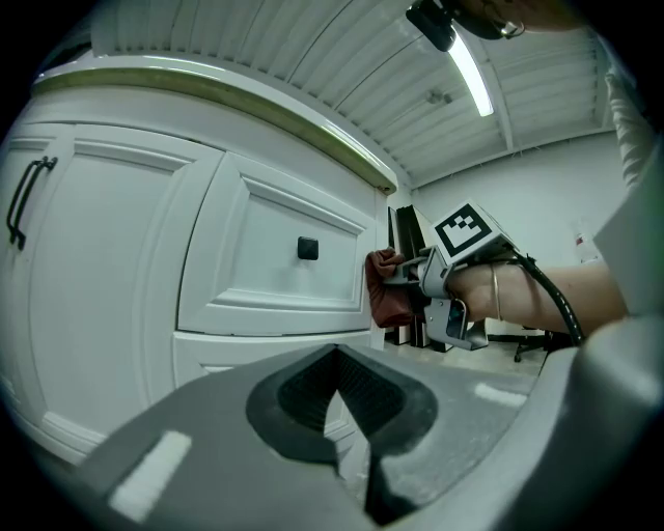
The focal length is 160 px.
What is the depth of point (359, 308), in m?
0.276
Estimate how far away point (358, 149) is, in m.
0.270
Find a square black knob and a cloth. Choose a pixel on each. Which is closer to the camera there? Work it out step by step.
Square black knob: pixel (307, 246), depth ≈ 20.9 cm
Cloth: pixel (390, 307), depth ≈ 24.3 cm
Depths: 20.9 < 24.3
Closer: square black knob
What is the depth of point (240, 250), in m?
0.172
